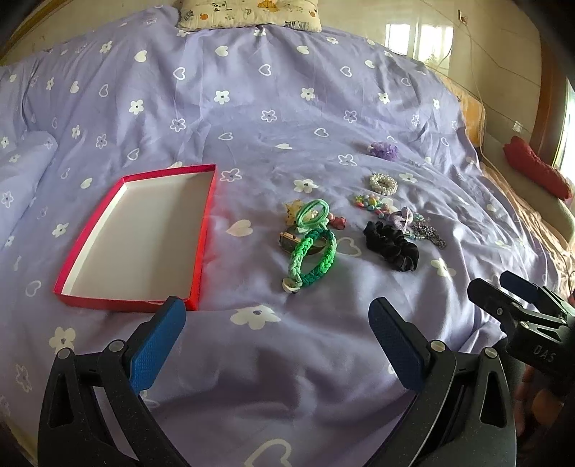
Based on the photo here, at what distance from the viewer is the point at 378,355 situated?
0.146 metres

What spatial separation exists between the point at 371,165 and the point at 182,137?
1.497 ft

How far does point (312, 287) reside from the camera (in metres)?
0.221

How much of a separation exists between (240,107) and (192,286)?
20.16 inches

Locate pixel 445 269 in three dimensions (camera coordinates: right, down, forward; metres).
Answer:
(0.216, 0.042, 0.223)

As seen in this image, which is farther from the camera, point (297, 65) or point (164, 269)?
point (297, 65)

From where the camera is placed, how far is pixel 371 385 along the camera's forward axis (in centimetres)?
13.0

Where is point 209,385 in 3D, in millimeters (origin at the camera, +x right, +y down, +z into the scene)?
(-51, 112, 134)

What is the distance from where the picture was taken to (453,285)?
0.203 metres

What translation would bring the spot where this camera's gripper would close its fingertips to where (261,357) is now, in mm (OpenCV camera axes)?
(-11, 52, 12)

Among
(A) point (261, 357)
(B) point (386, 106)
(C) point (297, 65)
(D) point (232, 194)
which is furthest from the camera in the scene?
(B) point (386, 106)

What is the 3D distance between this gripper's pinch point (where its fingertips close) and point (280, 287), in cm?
9.6

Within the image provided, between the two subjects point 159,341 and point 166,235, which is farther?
point 166,235

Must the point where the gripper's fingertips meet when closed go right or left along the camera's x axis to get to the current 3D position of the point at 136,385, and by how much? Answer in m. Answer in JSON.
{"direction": "left", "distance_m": 0.048}

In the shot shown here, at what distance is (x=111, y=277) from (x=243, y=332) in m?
0.204

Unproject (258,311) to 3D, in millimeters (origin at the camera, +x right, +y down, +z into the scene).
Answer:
(-16, 66, 186)

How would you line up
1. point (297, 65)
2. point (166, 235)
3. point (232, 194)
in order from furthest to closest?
point (297, 65), point (232, 194), point (166, 235)

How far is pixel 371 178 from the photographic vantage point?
1.243ft

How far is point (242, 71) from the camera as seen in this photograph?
1.601ft

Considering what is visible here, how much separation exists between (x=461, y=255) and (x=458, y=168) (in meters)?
0.574

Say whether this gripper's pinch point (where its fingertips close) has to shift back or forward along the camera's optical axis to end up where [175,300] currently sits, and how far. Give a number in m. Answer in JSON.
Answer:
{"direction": "back", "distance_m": 0.033}

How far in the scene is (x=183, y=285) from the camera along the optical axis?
8.93 inches

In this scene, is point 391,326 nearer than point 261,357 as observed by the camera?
Yes

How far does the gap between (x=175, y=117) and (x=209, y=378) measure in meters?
0.587

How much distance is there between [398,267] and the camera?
0.227 metres

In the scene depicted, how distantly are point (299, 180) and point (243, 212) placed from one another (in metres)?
0.125

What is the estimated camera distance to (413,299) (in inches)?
7.82
